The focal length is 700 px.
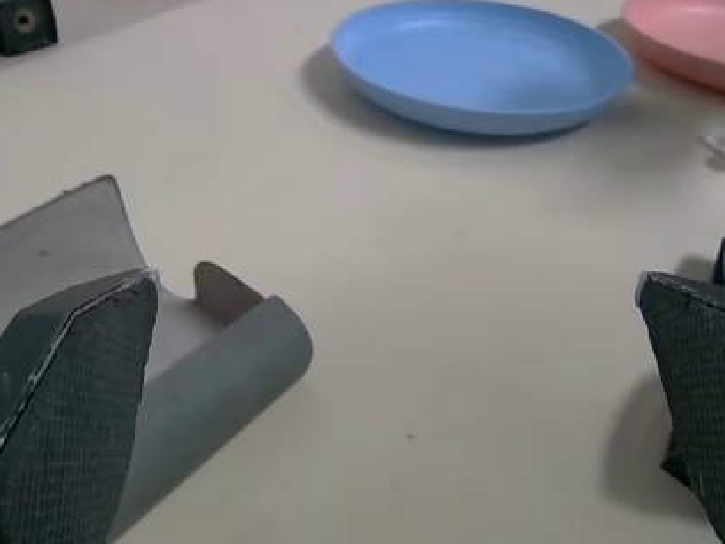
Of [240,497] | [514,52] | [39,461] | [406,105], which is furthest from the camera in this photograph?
[514,52]

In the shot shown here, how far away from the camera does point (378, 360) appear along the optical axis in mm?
252

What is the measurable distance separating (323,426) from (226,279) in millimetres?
65

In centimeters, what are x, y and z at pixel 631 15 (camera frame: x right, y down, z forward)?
(21.2, -20.2, 54.0)

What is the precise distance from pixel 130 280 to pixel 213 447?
134 millimetres

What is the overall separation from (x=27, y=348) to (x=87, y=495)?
0.02m

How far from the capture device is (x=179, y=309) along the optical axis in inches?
10.40

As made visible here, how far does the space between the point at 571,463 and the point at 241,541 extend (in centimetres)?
10.2

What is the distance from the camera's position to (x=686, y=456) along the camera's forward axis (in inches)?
3.73

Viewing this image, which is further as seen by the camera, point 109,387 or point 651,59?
point 651,59

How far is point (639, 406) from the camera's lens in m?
0.24

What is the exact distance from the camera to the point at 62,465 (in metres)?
0.07

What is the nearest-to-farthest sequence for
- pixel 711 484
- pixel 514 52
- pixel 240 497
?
1. pixel 711 484
2. pixel 240 497
3. pixel 514 52

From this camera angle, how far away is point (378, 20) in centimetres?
49.6

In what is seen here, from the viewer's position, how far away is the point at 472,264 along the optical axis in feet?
0.97

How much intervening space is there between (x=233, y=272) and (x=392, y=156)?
0.417 feet

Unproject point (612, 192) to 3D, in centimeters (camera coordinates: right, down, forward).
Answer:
(12.5, -4.1, 35.3)

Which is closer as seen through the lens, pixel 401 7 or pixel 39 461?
pixel 39 461

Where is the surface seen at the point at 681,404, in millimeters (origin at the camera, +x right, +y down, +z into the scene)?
(43, 18, 96)

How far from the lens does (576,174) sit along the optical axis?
0.37 meters

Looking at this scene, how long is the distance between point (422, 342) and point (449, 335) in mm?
11

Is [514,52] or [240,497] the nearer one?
[240,497]

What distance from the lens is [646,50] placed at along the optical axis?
487 mm
